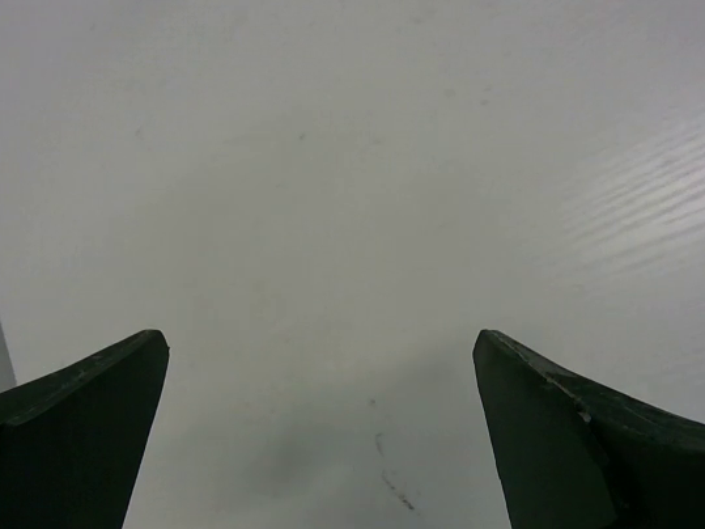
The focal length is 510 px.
(1) the depth at pixel (513,405)? Measure in m.
Solution: The distance from the camera to pixel (513,405) comes out to 0.116 m.
(2) Tell me the distance from the viewpoint to pixel (691,335). Measure in m.
Solution: The scene depth at pixel (691,335) is 0.218 m.
(3) I'm trying to tell which is farther from the camera, pixel (374,101) or pixel (130,331).
Solution: Seen from the camera, of pixel (374,101) and pixel (130,331) the further one is pixel (130,331).
(4) please estimate depth for pixel (319,504)
Measure in m.
Solution: The camera sees pixel (319,504) at a depth of 0.277 m.
(5) I'd like the distance from the camera to pixel (165,329). Measure in m.
Solution: The picture puts pixel (165,329) at a depth of 0.324 m.
(6) At what distance from the camera does pixel (141,62) appear? Measure in m.
Solution: The camera is separated from pixel (141,62) by 0.343 m.
